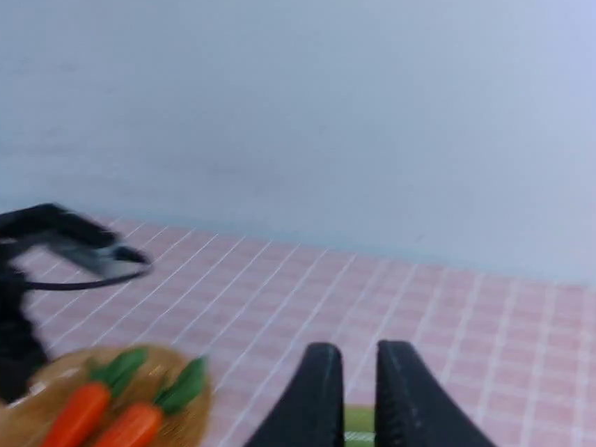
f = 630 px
Is point 560,269 in excess of 58 in from the lens? Yes or no? -> No.
what depth is point 400,184 at
Round it. -> 29 in.
How far back from the lens is point 213,95? Round it. -> 30 in.
How far is it from point 531,198 over to point 213,95? Round it. -> 15 in.
In this picture, how far from the camera is point 240,126? Round it. -> 31 in.
